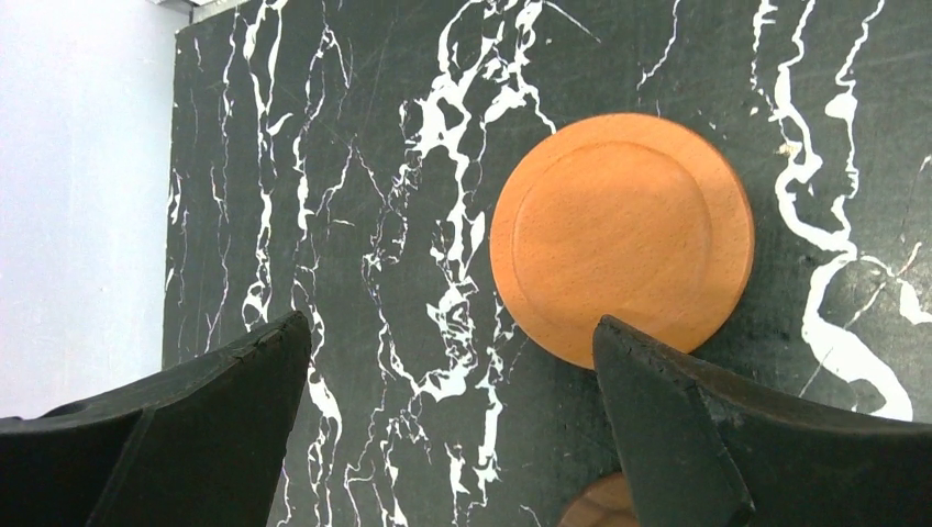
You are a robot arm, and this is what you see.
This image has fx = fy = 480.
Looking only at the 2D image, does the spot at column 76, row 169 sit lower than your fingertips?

No.

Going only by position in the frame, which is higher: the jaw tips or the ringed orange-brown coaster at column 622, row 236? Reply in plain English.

The ringed orange-brown coaster at column 622, row 236 is higher in the frame.

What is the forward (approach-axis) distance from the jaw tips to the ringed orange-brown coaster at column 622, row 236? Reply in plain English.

Along where the gripper points, the separation between its tips and the ringed orange-brown coaster at column 622, row 236 is 3.1 cm.

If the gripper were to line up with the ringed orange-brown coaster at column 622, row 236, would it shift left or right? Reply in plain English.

Relative to the gripper, the ringed orange-brown coaster at column 622, row 236 is on the right.

